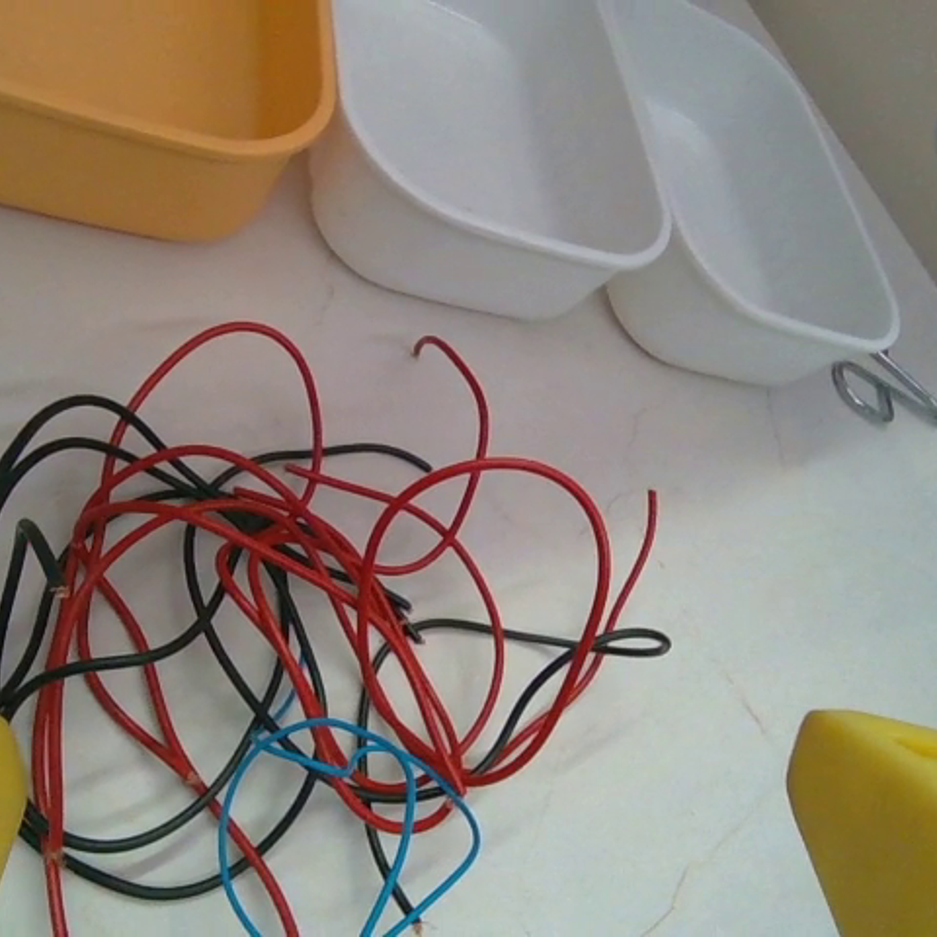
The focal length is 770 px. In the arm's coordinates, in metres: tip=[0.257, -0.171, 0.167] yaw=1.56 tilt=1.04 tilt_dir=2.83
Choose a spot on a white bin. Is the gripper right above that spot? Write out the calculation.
White bin: pixel (483, 180)
Spot straight below the gripper: (169, 835)
Gap right in the image ≈ 0.118 m
Gap up in the image ≈ 0.314 m
Image right, in the arm's axes = (cos(yaw), sin(yaw)) = (cos(1.56), sin(1.56)) = (0.011, 1.000)
Image up, in the arm's axes = (-sin(yaw), cos(yaw)) = (-1.000, 0.011)
Move = gap right × image right + gap up × image up = 0.118 × (0.011, 1.000) + 0.314 × (-1.000, 0.011) = (-0.313, 0.121) m
Target = tip + move = (0.257, -0.171) + (-0.313, 0.121) = (-0.056, -0.050) m
Length of the move = √((-0.313)² + 0.121²) = 0.336 m
Lined up (within 0.02 m)? 0.336 ≥ 0.02, so no
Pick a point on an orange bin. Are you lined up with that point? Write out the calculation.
Orange bin: pixel (59, 116)
Spot straight below the gripper: (169, 835)
Gap right in the image ≈ -0.070 m
Gap up in the image ≈ 0.186 m
Image right, in the arm's axes = (cos(yaw), sin(yaw)) = (cos(1.56), sin(1.56)) = (0.011, 1.000)
Image up, in the arm's axes = (-sin(yaw), cos(yaw)) = (-1.000, 0.011)
Move = gap right × image right + gap up × image up = -0.070 × (0.011, 1.000) + 0.186 × (-1.000, 0.011) = (-0.187, -0.068) m
Target = tip + move = (0.257, -0.171) + (-0.187, -0.068) = (0.070, -0.239) m
Length of the move = √((-0.187)² + (-0.068)²) = 0.199 m
Lined up (within 0.02 m)? 0.199 ≥ 0.02, so no
